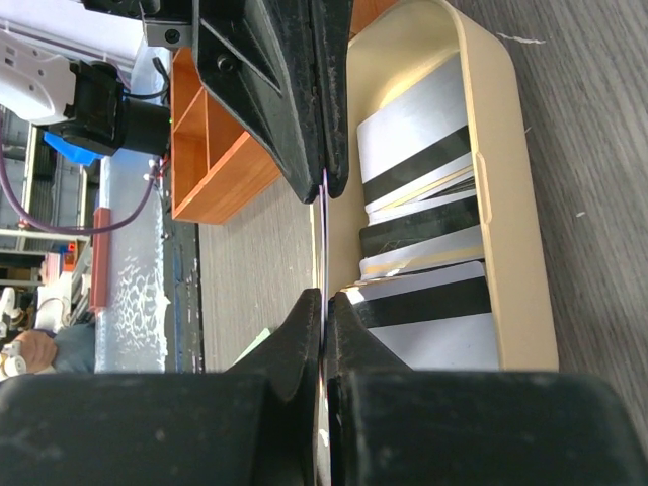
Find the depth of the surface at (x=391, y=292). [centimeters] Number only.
19
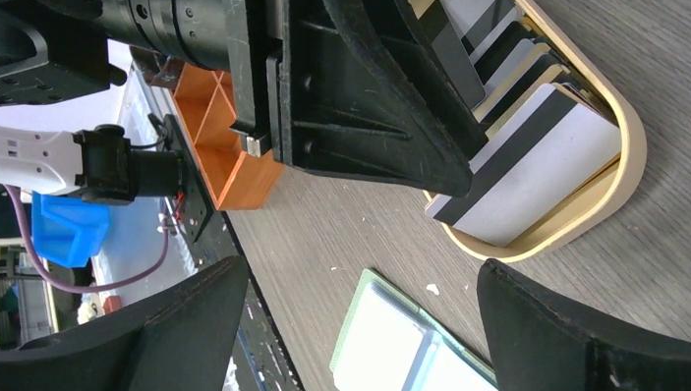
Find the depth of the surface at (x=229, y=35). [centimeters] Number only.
16
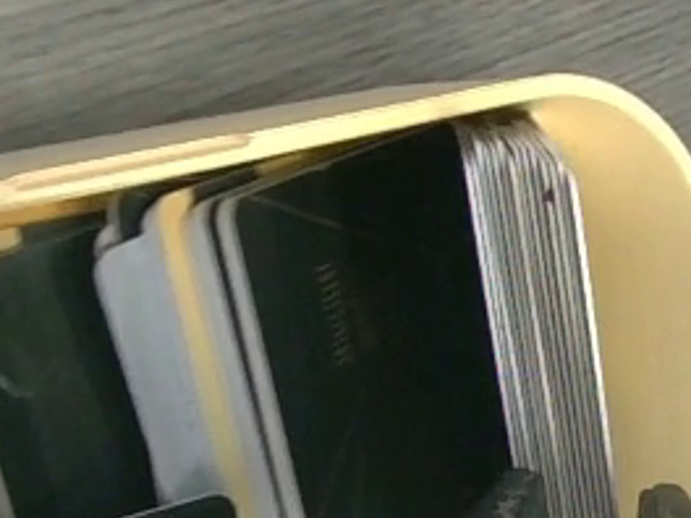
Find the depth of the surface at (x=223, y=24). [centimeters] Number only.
17
